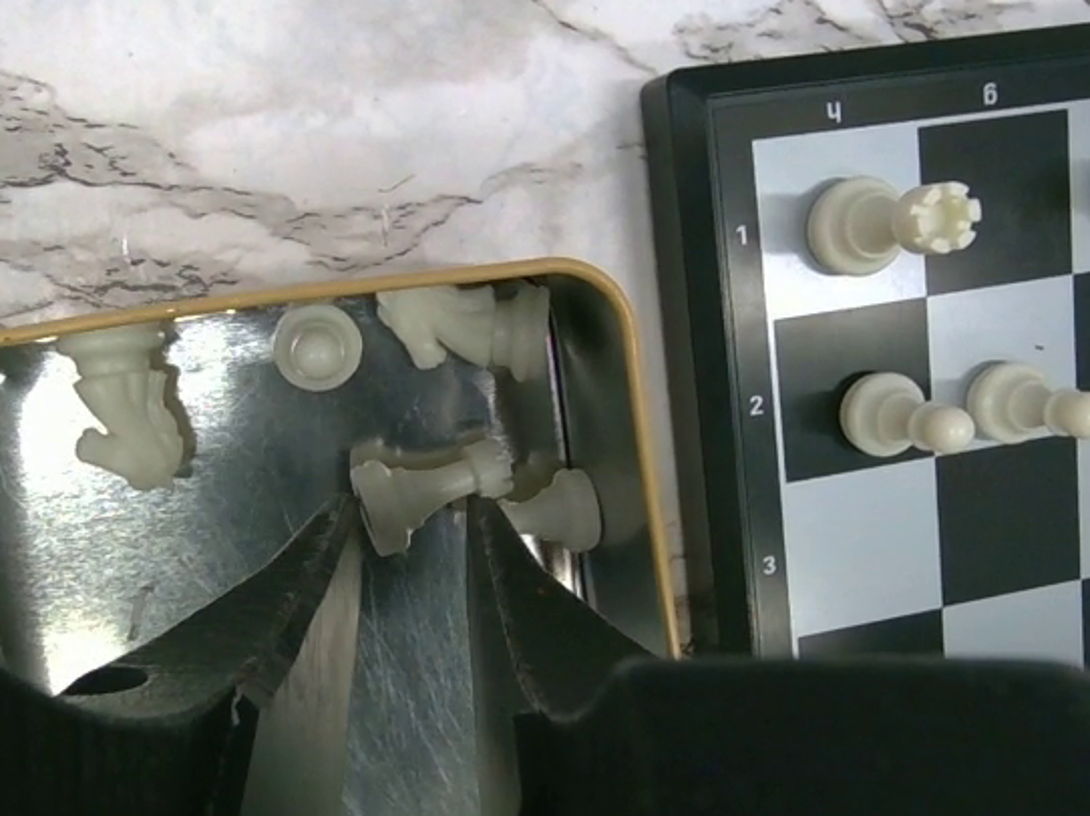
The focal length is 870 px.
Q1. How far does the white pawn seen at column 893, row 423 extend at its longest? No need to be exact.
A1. 2 cm

